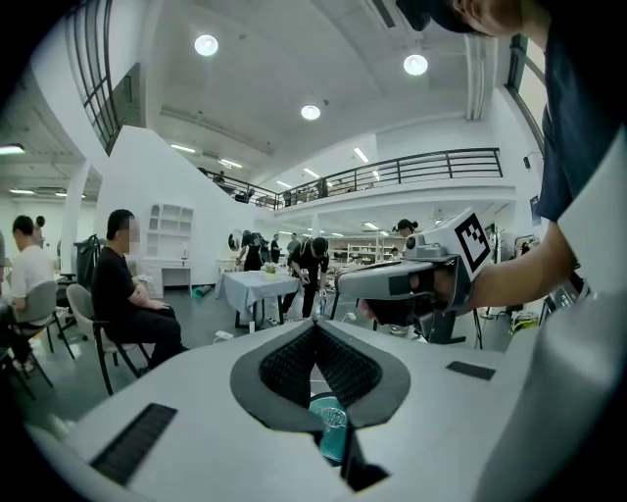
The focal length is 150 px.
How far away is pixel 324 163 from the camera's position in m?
7.11

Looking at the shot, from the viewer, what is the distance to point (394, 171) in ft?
13.40

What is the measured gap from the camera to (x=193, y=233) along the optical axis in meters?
3.27

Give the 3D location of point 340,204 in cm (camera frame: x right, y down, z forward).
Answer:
(96.1, -168.2, 523.9)

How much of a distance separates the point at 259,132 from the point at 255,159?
217.6 cm

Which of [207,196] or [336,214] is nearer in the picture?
[207,196]

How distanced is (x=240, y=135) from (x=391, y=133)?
6.67 meters

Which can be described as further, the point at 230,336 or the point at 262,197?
the point at 262,197

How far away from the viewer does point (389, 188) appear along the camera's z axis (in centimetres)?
387.6

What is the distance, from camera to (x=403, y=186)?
3.60 metres

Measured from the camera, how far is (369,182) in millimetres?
4382

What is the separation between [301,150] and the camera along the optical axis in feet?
20.90

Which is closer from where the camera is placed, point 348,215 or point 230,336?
point 230,336

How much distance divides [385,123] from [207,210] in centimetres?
658.5

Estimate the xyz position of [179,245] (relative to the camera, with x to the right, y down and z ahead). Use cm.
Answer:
(-333.4, -12.4, 296.6)

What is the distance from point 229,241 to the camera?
423.5 cm

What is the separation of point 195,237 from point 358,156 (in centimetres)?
736.9
